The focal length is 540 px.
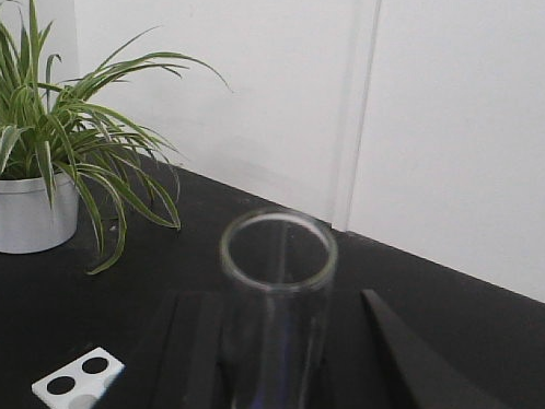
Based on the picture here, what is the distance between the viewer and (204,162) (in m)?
1.12

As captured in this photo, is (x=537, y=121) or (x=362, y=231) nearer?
(x=537, y=121)

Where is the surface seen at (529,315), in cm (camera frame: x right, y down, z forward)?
(35.9, 15.5, 77.3)

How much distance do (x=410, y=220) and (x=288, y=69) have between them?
12.95 inches

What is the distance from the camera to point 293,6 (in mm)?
882

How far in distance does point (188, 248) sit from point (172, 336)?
774 mm

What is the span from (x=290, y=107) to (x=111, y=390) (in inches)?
35.16

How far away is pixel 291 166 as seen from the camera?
3.252ft

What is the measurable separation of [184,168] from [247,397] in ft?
3.56

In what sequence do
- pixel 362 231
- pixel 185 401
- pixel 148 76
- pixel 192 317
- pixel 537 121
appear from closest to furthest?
pixel 185 401, pixel 192 317, pixel 537 121, pixel 362 231, pixel 148 76

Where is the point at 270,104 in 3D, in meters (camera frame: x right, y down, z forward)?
(-0.003, -0.182, 0.973)

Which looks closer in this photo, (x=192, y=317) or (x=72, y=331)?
(x=192, y=317)

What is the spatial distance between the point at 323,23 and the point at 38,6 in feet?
2.11

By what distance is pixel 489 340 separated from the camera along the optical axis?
71.7 centimetres

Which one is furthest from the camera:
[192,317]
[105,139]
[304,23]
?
[304,23]

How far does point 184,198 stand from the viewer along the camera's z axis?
1.03 m

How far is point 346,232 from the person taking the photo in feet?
3.12

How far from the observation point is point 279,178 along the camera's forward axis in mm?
1017

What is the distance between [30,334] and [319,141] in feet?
1.76

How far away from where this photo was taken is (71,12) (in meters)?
1.20

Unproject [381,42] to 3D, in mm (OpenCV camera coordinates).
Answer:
(165, -248, 818)

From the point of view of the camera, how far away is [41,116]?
725 mm

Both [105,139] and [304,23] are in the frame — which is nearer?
[105,139]
